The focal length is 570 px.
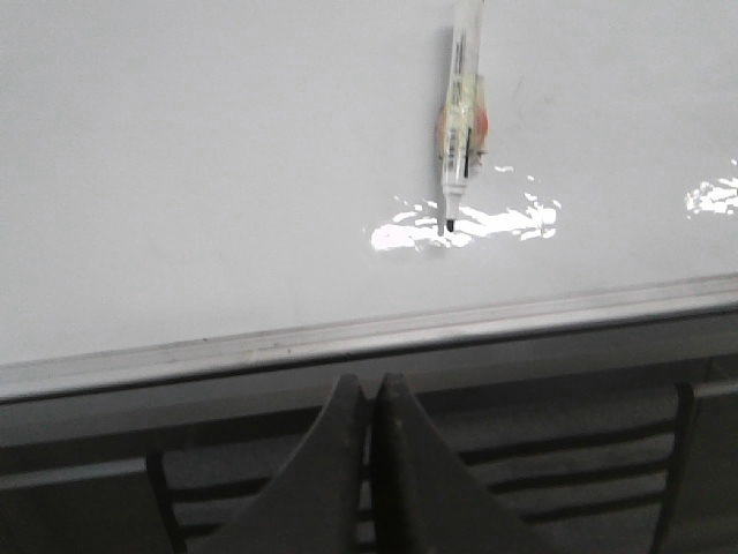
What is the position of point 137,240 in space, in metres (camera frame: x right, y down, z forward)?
(-0.135, -0.008, 0.332)

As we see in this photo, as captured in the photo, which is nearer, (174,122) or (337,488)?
(337,488)

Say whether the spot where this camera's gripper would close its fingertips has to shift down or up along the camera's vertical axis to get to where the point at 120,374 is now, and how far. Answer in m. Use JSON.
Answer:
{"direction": "down", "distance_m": 0.036}

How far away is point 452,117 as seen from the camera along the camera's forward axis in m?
0.321

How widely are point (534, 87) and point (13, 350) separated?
34.1cm

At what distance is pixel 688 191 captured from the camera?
349 millimetres

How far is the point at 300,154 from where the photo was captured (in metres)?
0.338

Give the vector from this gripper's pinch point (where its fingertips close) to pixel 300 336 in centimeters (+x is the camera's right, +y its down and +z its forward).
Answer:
(-4.1, 1.6, 21.8)

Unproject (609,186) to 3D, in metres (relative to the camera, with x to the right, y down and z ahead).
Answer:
(0.145, -0.041, 0.347)

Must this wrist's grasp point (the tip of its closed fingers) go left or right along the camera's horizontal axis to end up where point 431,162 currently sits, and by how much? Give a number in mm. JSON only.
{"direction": "right", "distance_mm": 38}

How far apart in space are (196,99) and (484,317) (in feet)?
0.702

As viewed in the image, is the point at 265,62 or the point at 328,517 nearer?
the point at 328,517

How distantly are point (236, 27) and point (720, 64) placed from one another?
294mm

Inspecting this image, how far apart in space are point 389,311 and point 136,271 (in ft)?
0.489

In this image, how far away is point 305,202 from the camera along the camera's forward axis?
1.107 ft

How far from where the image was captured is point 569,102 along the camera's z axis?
346 millimetres

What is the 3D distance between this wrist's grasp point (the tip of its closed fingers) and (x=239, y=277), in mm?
232

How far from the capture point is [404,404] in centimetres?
9.8

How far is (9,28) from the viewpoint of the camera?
33.2 centimetres

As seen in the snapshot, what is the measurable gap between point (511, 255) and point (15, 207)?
0.290 m

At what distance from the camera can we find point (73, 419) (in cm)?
35.9

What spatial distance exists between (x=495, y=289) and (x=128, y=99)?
243mm

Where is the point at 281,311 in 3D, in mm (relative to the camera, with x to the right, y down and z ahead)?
(-52, 34, 335)

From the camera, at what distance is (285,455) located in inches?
16.45

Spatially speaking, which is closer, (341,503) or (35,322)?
(341,503)
